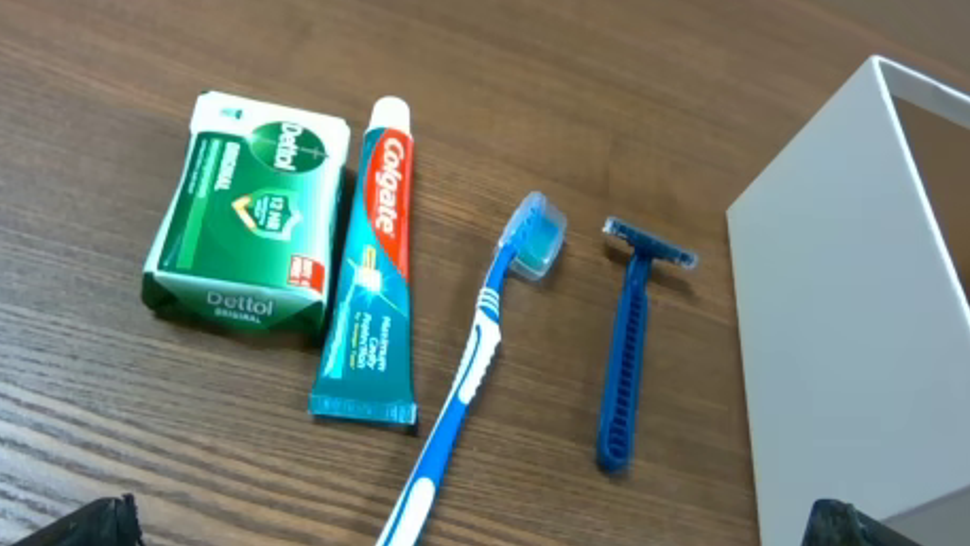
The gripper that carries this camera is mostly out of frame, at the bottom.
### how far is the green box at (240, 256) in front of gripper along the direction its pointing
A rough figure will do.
Around 128 mm to go.

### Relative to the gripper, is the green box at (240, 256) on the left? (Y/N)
Y.

